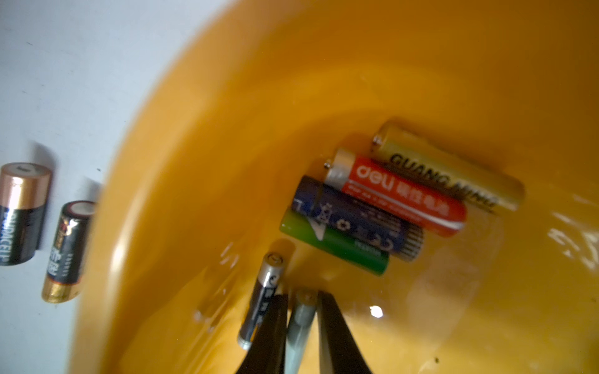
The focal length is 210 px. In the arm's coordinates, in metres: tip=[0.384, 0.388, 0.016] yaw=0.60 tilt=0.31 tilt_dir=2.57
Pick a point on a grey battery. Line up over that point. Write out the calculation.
Grey battery: pixel (299, 320)
Going straight down, the gripper lands at: (299, 305)
Error right in the picture ≈ 0.001 m
Error up in the picture ≈ -0.003 m
Picture right, in the arm's axes = (cos(yaw), sin(yaw)) = (cos(0.60), sin(0.60)) = (0.825, 0.565)
Picture up, in the arm's axes = (-sin(yaw), cos(yaw)) = (-0.565, 0.825)
Move = error right * picture right + error up * picture up = 0.001 * (0.825, 0.565) + (-0.003) * (-0.565, 0.825) = (0.003, -0.002) m
Target = tip + move = (0.384, 0.388) + (0.003, -0.002) = (0.387, 0.386) m
Distance to move = sqrt(0.003^2 + (-0.002)^2) = 0.004 m
Lined up already (within 0.02 m)? 0.004 < 0.02, so yes
